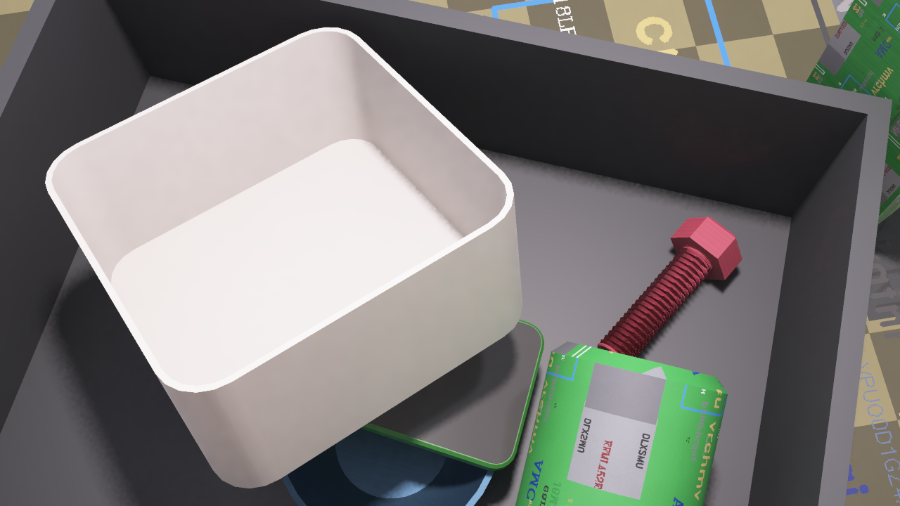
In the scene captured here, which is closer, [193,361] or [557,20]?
[193,361]

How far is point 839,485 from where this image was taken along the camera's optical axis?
0.395 meters

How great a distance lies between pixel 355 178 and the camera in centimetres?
51.6

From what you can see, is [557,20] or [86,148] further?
[557,20]

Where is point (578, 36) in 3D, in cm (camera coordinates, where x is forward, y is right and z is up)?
(47.2, 6.0, 10.1)

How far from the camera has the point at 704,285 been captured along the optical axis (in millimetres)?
549

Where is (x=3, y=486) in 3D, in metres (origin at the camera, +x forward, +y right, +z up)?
(0.519, -0.228, -0.119)

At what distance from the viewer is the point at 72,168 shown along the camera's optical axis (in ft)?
1.474

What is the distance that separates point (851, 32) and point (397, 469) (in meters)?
0.299

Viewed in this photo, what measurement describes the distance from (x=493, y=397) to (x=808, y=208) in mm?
193

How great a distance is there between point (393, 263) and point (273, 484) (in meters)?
0.134

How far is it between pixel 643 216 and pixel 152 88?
29.7cm

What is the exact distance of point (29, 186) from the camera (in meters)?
0.501

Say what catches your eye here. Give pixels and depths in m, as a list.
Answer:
- bin (292, 243): 0.492 m

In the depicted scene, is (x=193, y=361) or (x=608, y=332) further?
(x=608, y=332)

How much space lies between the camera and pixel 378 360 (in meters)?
0.403

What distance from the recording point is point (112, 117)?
0.571 m

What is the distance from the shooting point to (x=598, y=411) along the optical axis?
419 mm
